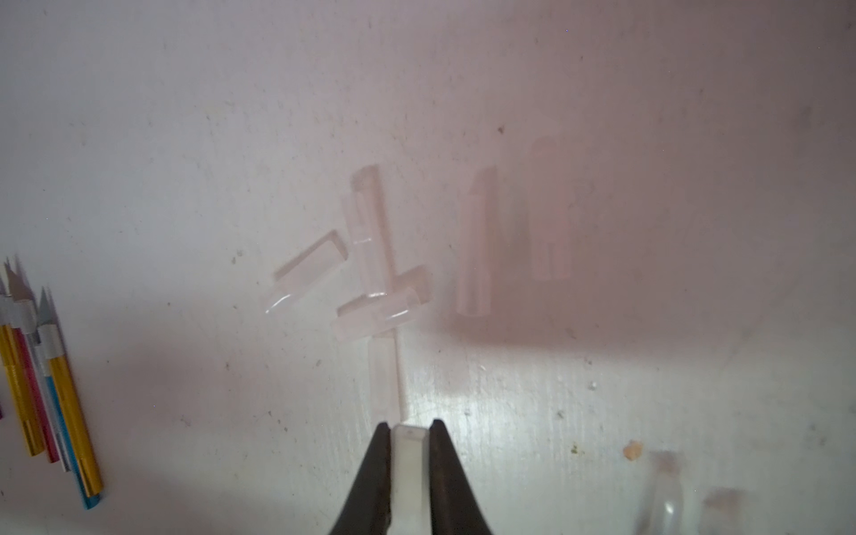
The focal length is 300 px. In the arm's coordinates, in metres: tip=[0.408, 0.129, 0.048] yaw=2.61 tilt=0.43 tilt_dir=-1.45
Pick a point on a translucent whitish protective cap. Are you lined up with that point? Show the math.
Translucent whitish protective cap: at (325, 259)
Going straight down, the gripper lands at: (438, 380)
Offset right in the picture ≈ -0.053 m
Offset up in the picture ≈ 0.047 m
Picture right, in the arm's axes = (cos(yaw), sin(yaw)) = (cos(2.61), sin(2.61)) = (-0.862, 0.507)
Picture up, in the arm's axes = (-sin(yaw), cos(yaw)) = (-0.507, -0.862)
Move = offset right × picture right + offset up × picture up = -0.053 × (-0.862, 0.507) + 0.047 × (-0.507, -0.862) = (0.022, -0.067) m
New position = tip + move = (0.408, 0.129) + (0.022, -0.067) = (0.430, 0.062) m
Distance to move = √(0.022² + (-0.067)²) = 0.071 m
Lined up (within 0.02 m)? 0.071 ≥ 0.02, so no
